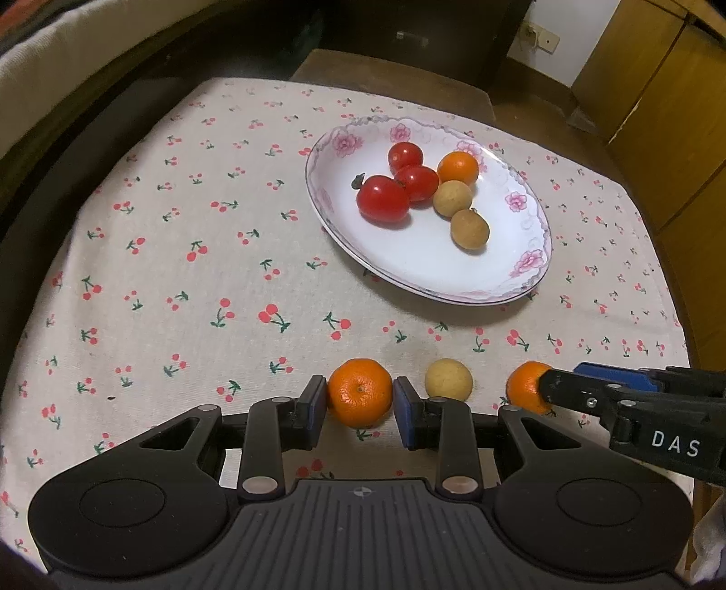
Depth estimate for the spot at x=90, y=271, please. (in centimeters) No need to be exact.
17 cm.

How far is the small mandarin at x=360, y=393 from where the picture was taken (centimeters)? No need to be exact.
15 cm.

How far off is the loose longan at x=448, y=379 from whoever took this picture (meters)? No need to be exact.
0.17 m.

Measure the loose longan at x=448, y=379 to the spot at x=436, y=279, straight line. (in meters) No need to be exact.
0.07 m.

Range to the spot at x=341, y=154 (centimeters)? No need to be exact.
24 cm.

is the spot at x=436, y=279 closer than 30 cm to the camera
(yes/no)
Yes.

